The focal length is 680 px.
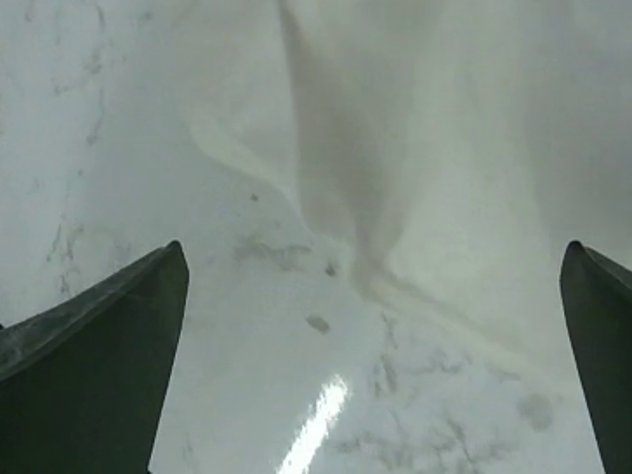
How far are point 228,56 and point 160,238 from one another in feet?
0.39

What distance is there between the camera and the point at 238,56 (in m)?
0.23

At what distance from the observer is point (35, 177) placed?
36.4cm

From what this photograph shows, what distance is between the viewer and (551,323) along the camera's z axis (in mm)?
233

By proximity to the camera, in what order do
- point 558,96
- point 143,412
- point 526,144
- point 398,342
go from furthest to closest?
point 398,342 > point 526,144 > point 558,96 > point 143,412

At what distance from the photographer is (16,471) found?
8.8cm

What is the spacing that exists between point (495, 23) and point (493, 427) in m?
0.15

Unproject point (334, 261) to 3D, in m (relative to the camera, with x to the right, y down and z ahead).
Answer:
(0.008, 0.009, 0.275)

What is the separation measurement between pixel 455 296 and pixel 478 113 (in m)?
0.07

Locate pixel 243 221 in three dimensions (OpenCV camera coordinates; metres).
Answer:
(-0.030, -0.007, 0.296)

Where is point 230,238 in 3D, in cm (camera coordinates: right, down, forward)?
(-3.7, 0.0, 30.2)

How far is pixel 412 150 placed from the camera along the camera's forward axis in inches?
9.65

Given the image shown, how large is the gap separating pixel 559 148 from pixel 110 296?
134mm

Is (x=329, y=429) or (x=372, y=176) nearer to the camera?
(x=372, y=176)

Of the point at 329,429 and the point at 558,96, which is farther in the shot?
the point at 329,429

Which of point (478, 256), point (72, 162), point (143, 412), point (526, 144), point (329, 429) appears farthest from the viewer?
point (72, 162)

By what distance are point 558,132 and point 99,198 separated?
0.23 m

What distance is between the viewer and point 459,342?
0.832 feet

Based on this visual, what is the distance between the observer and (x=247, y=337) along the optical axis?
1.021 ft

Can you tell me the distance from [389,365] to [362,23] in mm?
133

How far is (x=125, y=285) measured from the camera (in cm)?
12.5

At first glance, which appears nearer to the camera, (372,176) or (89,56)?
(372,176)

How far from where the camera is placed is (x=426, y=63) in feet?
0.75
